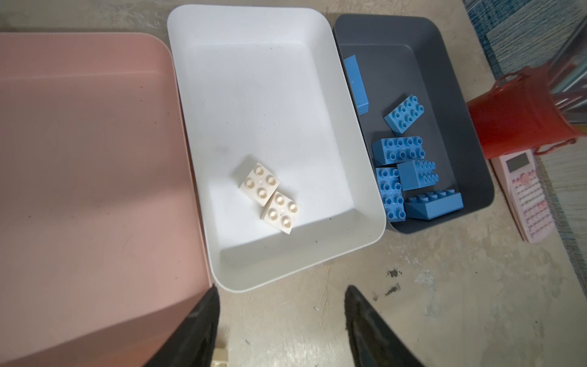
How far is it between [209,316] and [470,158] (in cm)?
37.7

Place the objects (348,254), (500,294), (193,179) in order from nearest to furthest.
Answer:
(193,179) → (348,254) → (500,294)

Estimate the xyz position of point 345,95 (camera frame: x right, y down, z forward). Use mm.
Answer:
(76, -91, 247)

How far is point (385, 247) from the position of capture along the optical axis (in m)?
0.27

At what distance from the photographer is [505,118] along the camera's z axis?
0.861 feet

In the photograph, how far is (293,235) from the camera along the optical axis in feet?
0.77

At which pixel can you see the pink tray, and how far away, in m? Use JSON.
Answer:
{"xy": [79, 159], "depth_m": 0.196}

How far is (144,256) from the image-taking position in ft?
0.64

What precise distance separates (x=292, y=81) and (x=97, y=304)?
0.980ft

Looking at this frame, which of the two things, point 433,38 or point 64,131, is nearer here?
point 64,131

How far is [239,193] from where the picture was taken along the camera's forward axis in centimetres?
22.8

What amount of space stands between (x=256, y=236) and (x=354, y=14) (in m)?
0.29

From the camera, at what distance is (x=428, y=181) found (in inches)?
9.87

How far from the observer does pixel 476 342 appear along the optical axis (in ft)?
0.90

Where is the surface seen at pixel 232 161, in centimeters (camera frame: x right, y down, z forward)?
(-5.6, -1.7, 23.2)

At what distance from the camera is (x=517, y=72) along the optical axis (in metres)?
0.26

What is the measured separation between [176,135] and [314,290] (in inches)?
8.71

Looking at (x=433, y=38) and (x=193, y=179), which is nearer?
(x=193, y=179)
